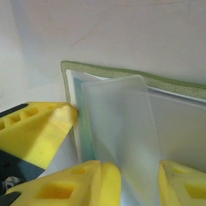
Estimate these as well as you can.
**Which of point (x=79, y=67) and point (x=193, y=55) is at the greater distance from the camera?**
point (x=79, y=67)

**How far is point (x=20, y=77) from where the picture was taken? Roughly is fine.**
about 11 in

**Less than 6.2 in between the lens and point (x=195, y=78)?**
yes

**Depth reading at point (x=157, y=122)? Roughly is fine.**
about 4 in

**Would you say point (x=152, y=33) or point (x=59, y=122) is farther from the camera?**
point (x=59, y=122)

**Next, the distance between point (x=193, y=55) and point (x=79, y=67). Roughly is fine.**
about 3 in

